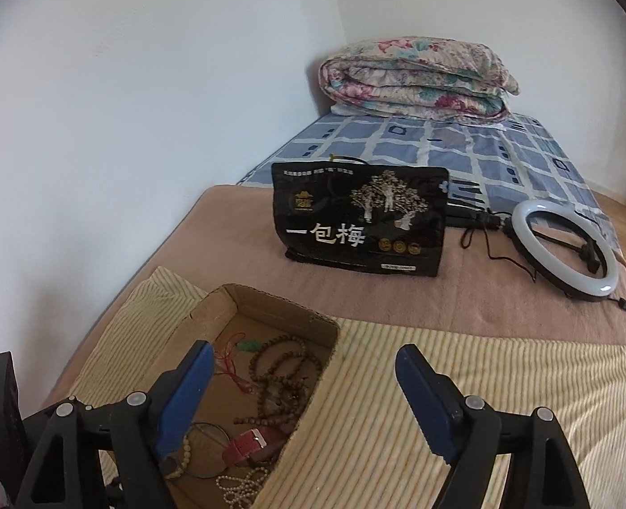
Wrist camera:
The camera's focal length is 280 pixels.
Query: Distance of the surface at (123, 117) from the lens?
Result: 381 mm
Query: How far does the surface at (307, 481) lie from the point of view of this shot?
Result: 199 mm
Query: How far into the scene is the surface at (388, 418), counting from the camera?
Result: 237 mm
Query: Compute the depth of the surface at (264, 274) in camera coordinates.
Result: 417 mm
Query: What's the distance between the surface at (485, 152) and the surface at (264, 274)?
Result: 708 mm
Query: Which has the larger depth value, the surface at (485, 152) or the surface at (191, 470)?
Result: the surface at (485, 152)
Query: I'd like the distance from the camera to the surface at (513, 394).
Result: 215 mm
